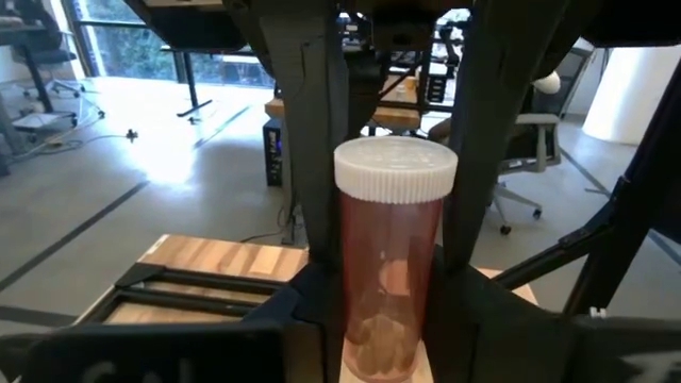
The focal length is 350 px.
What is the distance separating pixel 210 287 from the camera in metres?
0.612

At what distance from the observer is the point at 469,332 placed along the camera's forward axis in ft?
0.208

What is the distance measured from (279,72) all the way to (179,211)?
255.1 centimetres

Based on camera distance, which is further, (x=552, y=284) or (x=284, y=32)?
(x=552, y=284)

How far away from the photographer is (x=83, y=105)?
4124mm

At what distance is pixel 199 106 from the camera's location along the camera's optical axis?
14.158ft

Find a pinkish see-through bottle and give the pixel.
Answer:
(393, 265)

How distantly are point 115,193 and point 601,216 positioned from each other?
2.953 metres

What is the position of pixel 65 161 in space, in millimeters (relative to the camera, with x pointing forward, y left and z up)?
(2993, 2445, 296)

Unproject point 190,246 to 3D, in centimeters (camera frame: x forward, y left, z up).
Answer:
(72.4, 32.3, -10.9)

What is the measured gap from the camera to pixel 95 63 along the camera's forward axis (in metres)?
4.669

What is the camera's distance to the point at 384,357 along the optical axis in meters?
0.087

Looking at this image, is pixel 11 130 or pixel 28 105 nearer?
pixel 11 130

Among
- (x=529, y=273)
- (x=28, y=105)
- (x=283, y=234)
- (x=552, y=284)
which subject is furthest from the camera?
(x=28, y=105)

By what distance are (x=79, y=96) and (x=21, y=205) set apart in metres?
2.465

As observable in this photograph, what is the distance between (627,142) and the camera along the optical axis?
143.00 inches

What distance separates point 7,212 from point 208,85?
2.856 m

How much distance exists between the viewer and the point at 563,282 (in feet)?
5.777
